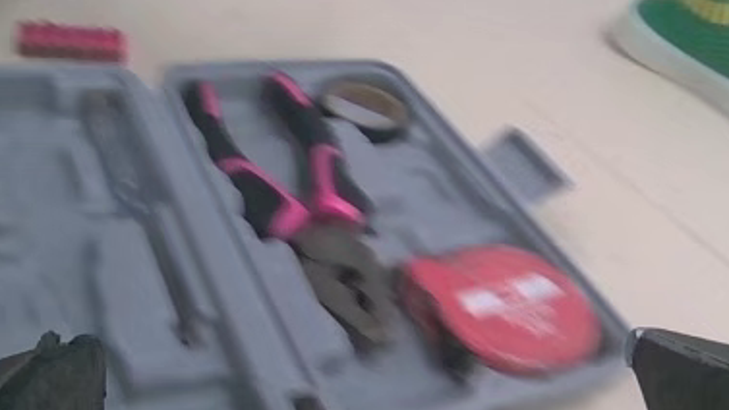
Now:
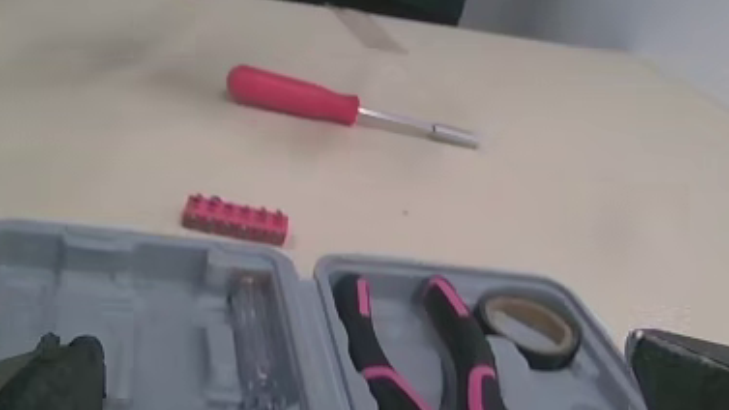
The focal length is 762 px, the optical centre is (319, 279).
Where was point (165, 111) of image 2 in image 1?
out of view
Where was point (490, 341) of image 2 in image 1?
[332, 124]
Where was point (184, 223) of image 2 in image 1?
[22, 52]
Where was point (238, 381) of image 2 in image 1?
[110, 193]
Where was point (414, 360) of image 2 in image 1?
[266, 150]
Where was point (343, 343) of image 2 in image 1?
[200, 145]
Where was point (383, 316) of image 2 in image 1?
[233, 115]
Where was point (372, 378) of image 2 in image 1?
[232, 172]
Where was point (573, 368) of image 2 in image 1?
[408, 138]
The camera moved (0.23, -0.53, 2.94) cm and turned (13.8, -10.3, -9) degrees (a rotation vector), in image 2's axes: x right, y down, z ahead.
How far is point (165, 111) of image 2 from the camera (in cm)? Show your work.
In image 1: out of view, so can't triangulate
Estimated depth ~ 44.9 cm
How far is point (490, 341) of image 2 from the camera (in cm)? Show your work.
In image 1: (332, 124)
Lens distortion: small
With the camera's turn undone = (332, 124) rotated by (-13.8, 10.3, 9) degrees = (479, 323)
Parallax in y = 323 - 341 = -18 px
Pixels from centre = 323 - 279 = 44 px
Depth = (focal length * move down - pixels from centre * move ahead) / parallax = (762 * (-0.53) - 44 * 2.94) / (-18) = (-403.86 - 129.36) / (-18) = -533.22 / (-18) = 29.6 cm
